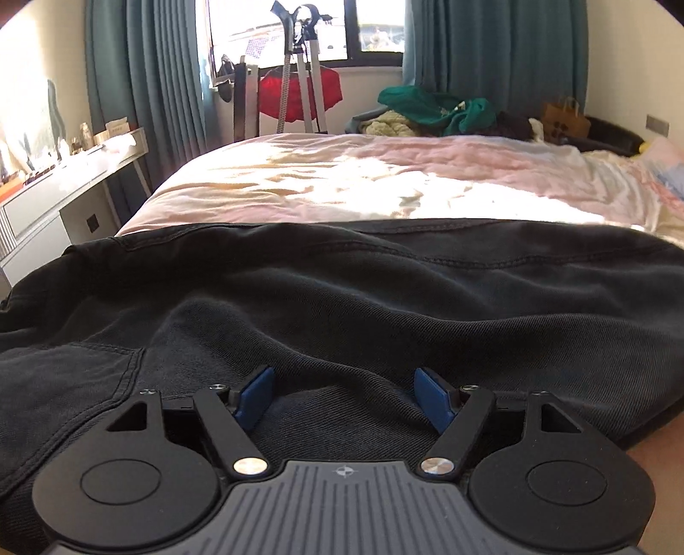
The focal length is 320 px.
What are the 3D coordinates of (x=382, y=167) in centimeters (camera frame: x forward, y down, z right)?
(51.4, -22.3, 6.3)

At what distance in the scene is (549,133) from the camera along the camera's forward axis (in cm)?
137.6

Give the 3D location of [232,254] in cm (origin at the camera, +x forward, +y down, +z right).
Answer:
(23.1, -3.2, -8.6)

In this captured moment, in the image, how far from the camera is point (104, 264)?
9.02 inches

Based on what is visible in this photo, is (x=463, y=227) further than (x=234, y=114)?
No

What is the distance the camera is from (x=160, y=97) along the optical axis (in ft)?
4.391

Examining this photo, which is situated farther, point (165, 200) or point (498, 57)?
point (498, 57)

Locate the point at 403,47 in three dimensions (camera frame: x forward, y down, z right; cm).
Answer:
(142.8, -147.6, 34.2)

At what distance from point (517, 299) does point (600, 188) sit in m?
0.603

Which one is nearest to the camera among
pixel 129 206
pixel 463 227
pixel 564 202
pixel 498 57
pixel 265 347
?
pixel 265 347

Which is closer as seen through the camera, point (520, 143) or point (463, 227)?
point (463, 227)

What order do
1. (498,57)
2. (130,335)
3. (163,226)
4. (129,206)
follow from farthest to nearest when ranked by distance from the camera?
1. (129,206)
2. (498,57)
3. (163,226)
4. (130,335)

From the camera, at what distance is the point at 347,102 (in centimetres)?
157.1

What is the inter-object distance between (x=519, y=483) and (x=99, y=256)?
32.8 cm

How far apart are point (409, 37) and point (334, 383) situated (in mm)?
1852

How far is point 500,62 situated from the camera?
1318mm

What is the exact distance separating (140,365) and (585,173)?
858 mm

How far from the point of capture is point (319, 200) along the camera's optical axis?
1.376 feet

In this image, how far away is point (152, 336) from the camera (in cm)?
18.6

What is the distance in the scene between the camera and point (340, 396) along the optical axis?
0.144m

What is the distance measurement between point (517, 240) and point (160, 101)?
6.468ft

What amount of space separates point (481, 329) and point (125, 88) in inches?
84.48

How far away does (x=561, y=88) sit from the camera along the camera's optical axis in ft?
4.544
